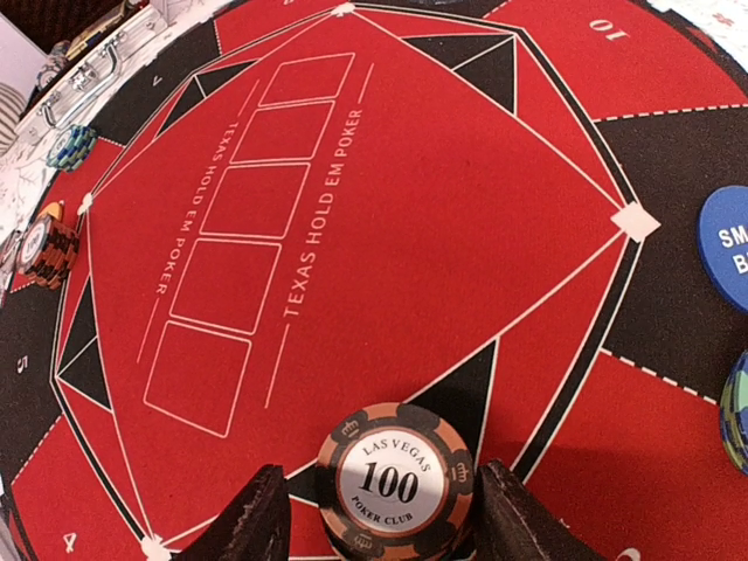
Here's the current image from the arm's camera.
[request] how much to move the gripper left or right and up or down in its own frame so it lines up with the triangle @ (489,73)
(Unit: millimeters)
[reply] right: 48 millimeters; up: 103 millimeters
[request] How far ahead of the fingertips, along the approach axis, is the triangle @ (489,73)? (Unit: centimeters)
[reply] ~11.1 centimeters
